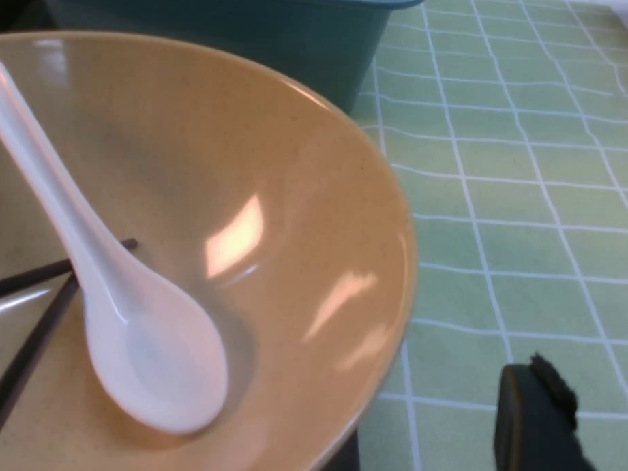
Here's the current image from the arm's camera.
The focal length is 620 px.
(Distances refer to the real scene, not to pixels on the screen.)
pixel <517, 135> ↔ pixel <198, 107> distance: 199 mm
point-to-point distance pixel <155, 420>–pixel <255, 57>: 194 mm
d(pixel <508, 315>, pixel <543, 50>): 262 mm
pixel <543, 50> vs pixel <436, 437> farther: pixel <543, 50>
